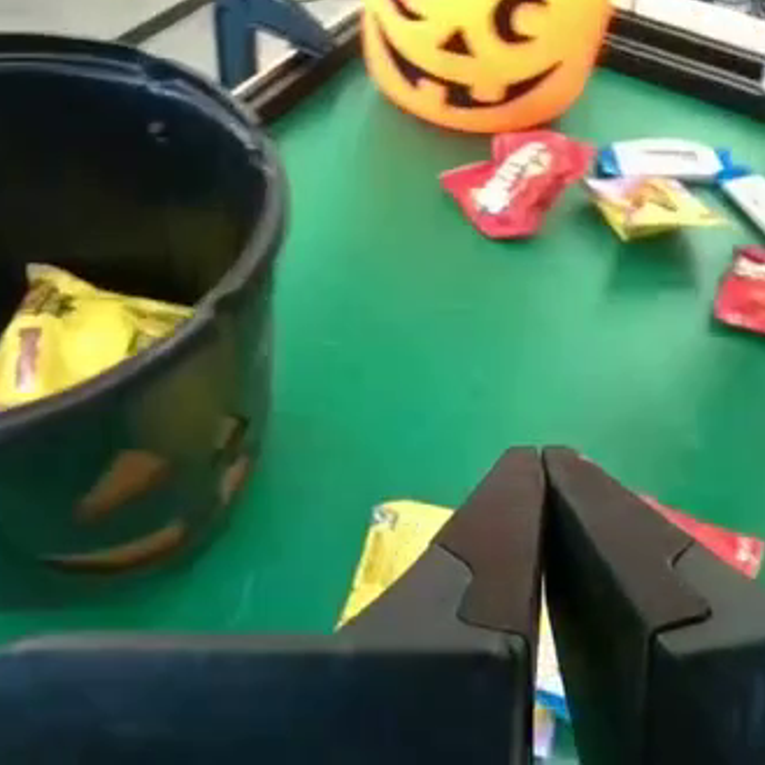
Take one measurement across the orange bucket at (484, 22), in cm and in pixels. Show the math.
Real size ≈ 15.0 cm
Opposite edges: (363, 31), (605, 31)
Size in pixels = 605 - 363 = 242 px
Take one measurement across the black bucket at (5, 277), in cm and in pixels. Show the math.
Real size ≈ 19.4 cm
Opposite edges: (8, 36), (8, 608)
Size in pixels = 608 - 36 = 572 px
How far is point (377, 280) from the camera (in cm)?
39.7
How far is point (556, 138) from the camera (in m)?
0.440
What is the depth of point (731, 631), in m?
0.058
